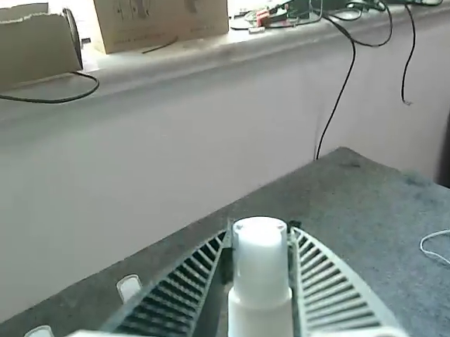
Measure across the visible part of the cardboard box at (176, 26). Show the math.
True size: about 17.9 cm
Endpoints: (91, 26), (228, 26)
Size in the image = 228 - 91 = 137 px
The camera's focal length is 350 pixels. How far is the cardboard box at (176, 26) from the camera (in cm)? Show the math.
Distance = focal length * true size / size in the image = 350 * 17.9 / 137 = 45.7 cm
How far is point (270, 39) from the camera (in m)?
0.492
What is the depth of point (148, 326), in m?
0.087
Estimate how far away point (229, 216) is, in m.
0.580
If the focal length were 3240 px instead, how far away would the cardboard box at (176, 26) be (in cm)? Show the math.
Distance = focal length * true size / size in the image = 3240 * 17.9 / 137 = 423.3 cm
